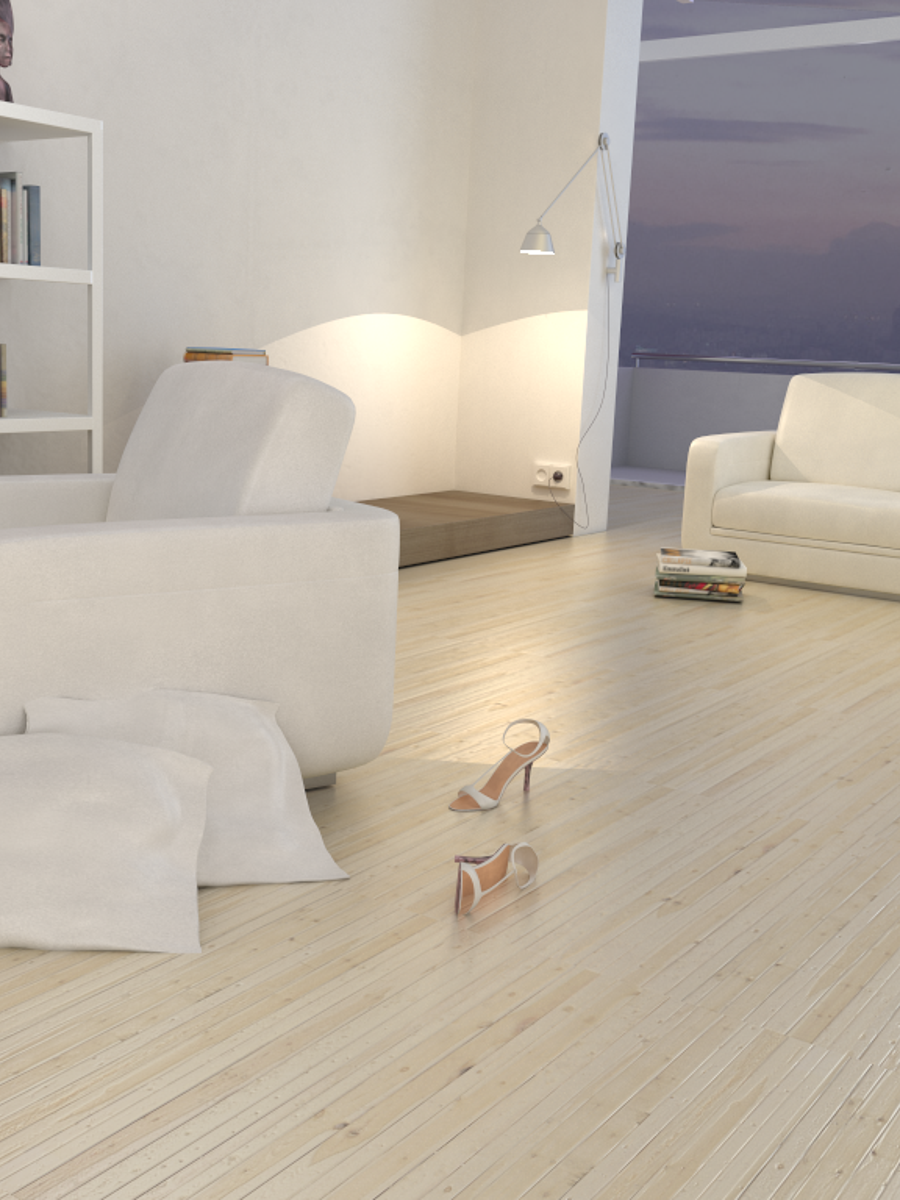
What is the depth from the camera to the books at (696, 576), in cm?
529.5
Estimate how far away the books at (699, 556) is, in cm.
528.4
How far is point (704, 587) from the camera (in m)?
5.280
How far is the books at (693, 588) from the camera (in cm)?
530.5
